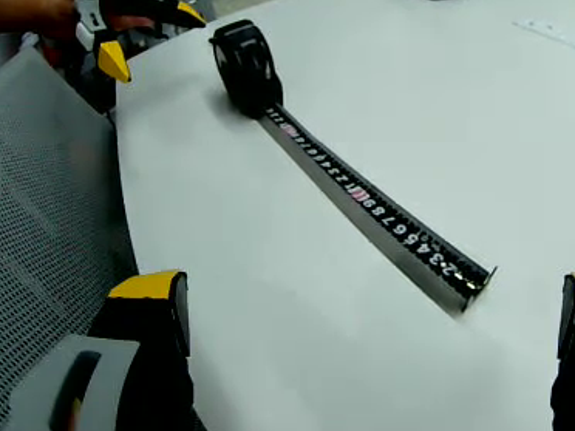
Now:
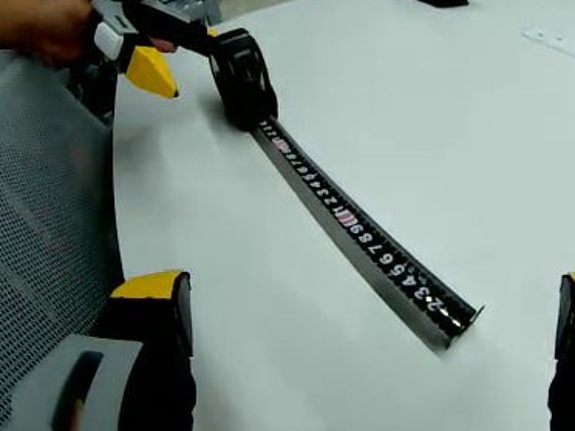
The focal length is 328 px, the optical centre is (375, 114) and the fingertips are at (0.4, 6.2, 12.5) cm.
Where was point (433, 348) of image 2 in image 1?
[449, 311]
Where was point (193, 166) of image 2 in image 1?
[201, 153]
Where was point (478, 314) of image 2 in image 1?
[491, 276]
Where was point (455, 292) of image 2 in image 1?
[468, 257]
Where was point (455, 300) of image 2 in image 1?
[468, 264]
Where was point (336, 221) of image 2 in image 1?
[349, 197]
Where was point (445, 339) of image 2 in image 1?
[462, 301]
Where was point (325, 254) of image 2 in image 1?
[339, 229]
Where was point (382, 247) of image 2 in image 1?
[395, 219]
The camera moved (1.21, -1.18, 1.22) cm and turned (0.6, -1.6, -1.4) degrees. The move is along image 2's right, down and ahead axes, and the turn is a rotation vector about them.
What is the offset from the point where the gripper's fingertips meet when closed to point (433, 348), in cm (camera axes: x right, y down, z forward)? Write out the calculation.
Same point in image 1: (449, 311)
Lens distortion: too large to triangulate
Depth ≈ 14.2 cm
Right of the camera ≈ 3.2 cm
Down from the camera ≈ 12.6 cm
From the fingertips = (right, down, depth) − fingertips = (3.2, 12.6, 14.2) − (0.4, 6.2, 12.5) = (2.8, 6.4, 1.7) cm
Would closing now pinch that exact spot? no
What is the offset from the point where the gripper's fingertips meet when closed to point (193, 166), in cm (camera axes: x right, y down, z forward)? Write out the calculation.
Same point in image 1: (201, 153)
Lens distortion: too large to triangulate
Depth ≈ 26.0 cm
Right of the camera ≈ -16.3 cm
Down from the camera ≈ 4.6 cm
From the fingertips = (right, down, depth) − fingertips = (-16.3, 4.6, 26.0) − (0.4, 6.2, 12.5) = (-16.7, -1.6, 13.5) cm
Would closing now pinch that exact spot? no
